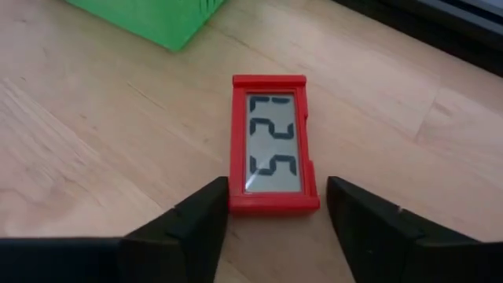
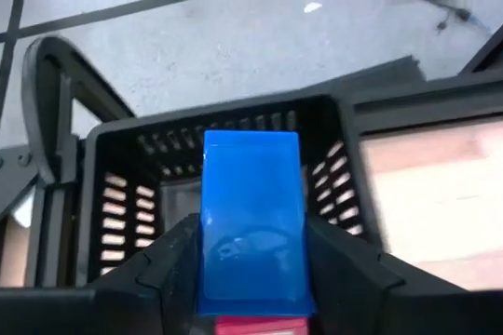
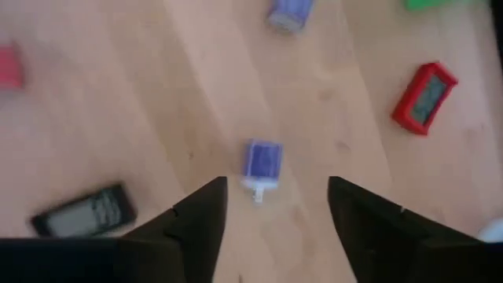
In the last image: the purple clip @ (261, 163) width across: 33mm
